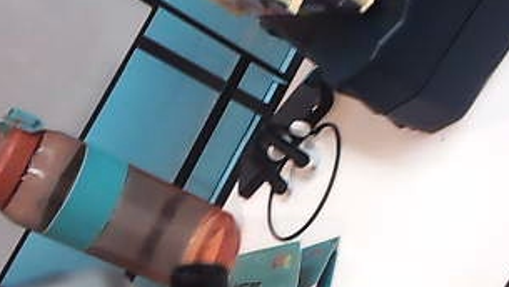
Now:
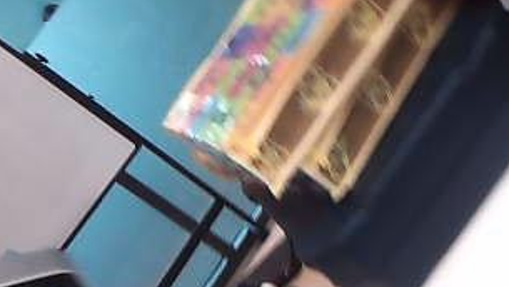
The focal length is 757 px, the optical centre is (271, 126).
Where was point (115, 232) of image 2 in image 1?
[143, 99]
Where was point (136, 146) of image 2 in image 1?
[152, 8]
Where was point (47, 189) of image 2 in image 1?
[68, 60]
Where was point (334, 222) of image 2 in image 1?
[366, 39]
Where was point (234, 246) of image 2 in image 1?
[265, 101]
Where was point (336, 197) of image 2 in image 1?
[367, 9]
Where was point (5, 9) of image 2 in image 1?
out of view
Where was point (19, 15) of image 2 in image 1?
out of view
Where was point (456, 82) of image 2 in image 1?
out of view
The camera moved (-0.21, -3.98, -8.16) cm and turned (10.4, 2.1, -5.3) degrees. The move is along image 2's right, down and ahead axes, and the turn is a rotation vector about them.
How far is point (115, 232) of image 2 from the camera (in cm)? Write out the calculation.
In image 1: (143, 99)
Lens distortion: small
Without the rotation = (143, 99) rotated by (-10.4, -2.1, 5.3) degrees = (110, 224)
Disparity in y = 224 - 232 = -8 px, too small to triangulate
Depth ≈ 269.8 cm
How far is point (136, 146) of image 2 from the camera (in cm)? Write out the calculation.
In image 1: (152, 8)
Lens distortion: small
Without the rotation = (152, 8) rotated by (-10.4, -2.1, 5.3) degrees = (130, 134)
Disparity in y = 134 - 146 = -12 px
Pixels from centre = 134 - 126 = 8 px
Depth = (focal length * move down - pixels from centre * move ahead) / disparity = (757 * (-3.98) - 8 * (-8.16)) / (-12) = (-3012.86 - (-65.28)) / (-12) = -2947.58 / (-12) = 245.6 cm
